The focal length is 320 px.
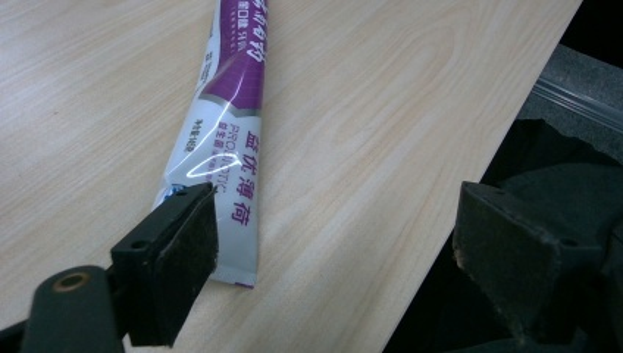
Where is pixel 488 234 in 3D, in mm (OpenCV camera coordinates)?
(44, 14, 79)

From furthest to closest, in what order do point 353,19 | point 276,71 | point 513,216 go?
1. point 353,19
2. point 276,71
3. point 513,216

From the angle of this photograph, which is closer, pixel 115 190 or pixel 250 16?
pixel 115 190

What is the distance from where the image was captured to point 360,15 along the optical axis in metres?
0.21

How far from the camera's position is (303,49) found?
0.633 ft

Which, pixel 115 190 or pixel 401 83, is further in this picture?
pixel 401 83

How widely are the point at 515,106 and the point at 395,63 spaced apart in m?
0.07

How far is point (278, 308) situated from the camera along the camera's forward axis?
4.63 inches

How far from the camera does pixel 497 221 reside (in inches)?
2.99

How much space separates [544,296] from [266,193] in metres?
0.10

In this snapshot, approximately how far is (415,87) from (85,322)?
0.18 metres

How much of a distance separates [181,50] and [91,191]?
0.10m

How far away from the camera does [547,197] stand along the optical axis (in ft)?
0.85

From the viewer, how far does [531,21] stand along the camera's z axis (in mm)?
225

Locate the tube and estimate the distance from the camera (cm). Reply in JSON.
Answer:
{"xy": [224, 147], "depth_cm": 12.3}

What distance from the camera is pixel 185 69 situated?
178 mm

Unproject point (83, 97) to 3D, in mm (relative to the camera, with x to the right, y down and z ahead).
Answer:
(-117, -41, 162)

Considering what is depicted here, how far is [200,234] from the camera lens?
0.265ft
